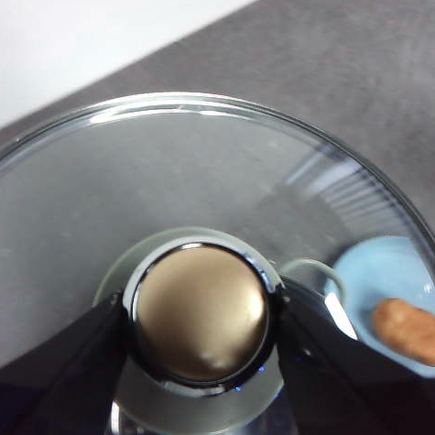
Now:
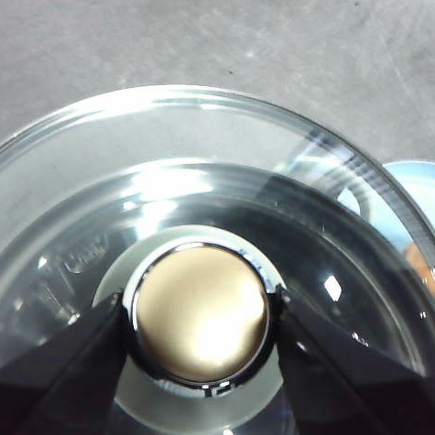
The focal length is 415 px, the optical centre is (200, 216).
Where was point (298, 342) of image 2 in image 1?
on the gripper
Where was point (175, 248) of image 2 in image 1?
moved
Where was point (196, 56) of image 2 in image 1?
[233, 143]
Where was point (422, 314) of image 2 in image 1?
hidden
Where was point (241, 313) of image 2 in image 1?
moved
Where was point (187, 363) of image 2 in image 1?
moved
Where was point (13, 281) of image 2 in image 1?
hidden
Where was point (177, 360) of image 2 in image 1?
moved
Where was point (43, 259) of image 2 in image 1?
hidden
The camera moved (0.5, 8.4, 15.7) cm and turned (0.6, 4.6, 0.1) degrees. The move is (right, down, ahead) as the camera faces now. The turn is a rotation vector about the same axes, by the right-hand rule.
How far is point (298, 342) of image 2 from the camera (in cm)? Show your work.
In image 1: it moves with the camera, so can't triangulate
Estimated depth ≈ 10.1 cm
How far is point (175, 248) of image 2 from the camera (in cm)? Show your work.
In image 1: it moved, so can't triangulate
Estimated depth ≈ 11.8 cm
